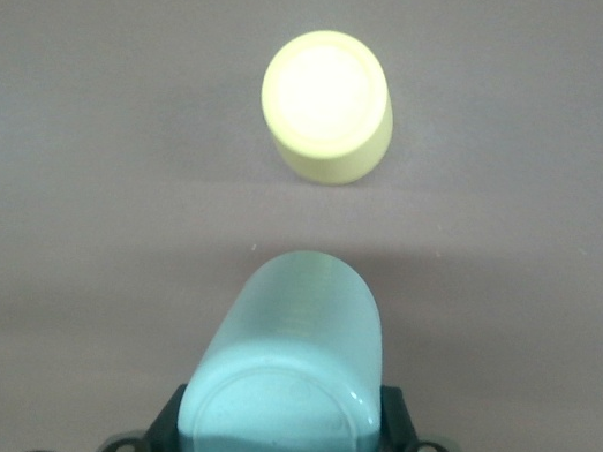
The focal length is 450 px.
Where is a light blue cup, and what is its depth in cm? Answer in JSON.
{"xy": [279, 414], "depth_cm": 11.6}
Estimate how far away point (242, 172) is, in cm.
28.3
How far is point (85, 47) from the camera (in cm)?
28.1
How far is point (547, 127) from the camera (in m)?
0.27
